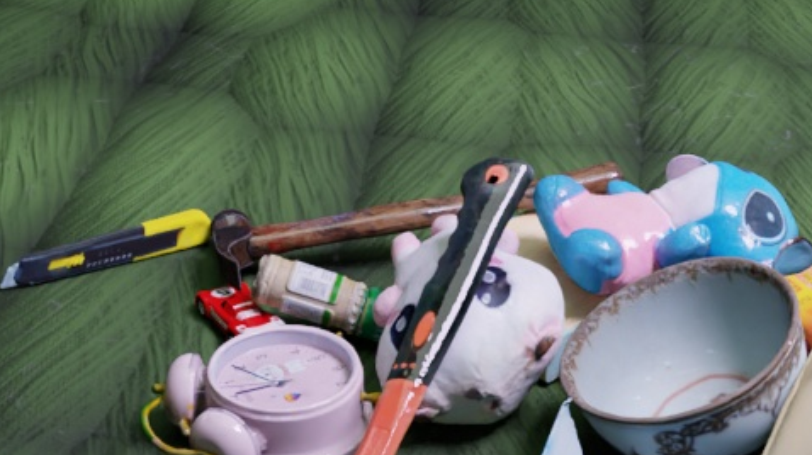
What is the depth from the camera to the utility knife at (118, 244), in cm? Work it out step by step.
Edge pixels: (1, 280), (211, 223)
Physical span parallel to the image plane ≈ 17.2 cm
Apparent span = √((211 - 1)² + (280 - 223)²) = 218 px
Focal length ≈ 1560 px
Distance from the camera = focal length × physical span / apparent span = 1560 × 17.2 / 218 = 123.1 cm
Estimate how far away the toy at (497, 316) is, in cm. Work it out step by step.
Edge pixels: (455, 216), (455, 423)
Physical span parallel to the image plane ≈ 14.4 cm
Apparent span = 423 - 216 = 207 px
Distance from the camera = focal length × physical span / apparent span = 1560 × 14.4 / 207 = 108.5 cm
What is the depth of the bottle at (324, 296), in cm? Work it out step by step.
Edge pixels: (253, 279), (375, 312)
Physical span parallel to the image plane ≈ 9.2 cm
Apparent span = √((375 - 253)² + (312 - 279)²) = 126 px
Distance from the camera = focal length × physical span / apparent span = 1560 × 9.2 / 126 = 113.9 cm
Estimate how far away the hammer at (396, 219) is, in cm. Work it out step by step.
Edge pixels: (221, 260), (617, 164)
Physical span parallel to the image plane ≈ 32.1 cm
Apparent span = √((617 - 221)² + (260 - 164)²) = 407 px
Distance from the camera = focal length × physical span / apparent span = 1560 × 32.1 / 407 = 123.0 cm
